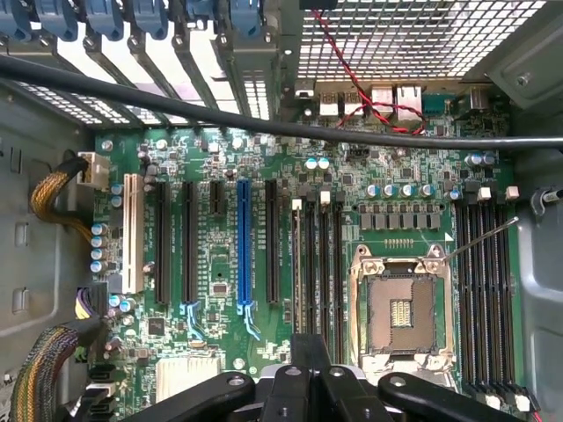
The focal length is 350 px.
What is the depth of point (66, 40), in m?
0.154
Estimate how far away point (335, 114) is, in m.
0.251
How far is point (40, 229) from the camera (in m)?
0.214
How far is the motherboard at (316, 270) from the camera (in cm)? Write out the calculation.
Actual size ≈ 32.0 cm
Edges: (94, 273), (518, 268)
Size in the image = √((518 - 94)² + (273 - 268)²) = 424 px
Depth = focal length · actual size / size in the image = 350 · 32.0 / 424 = 26.4 cm
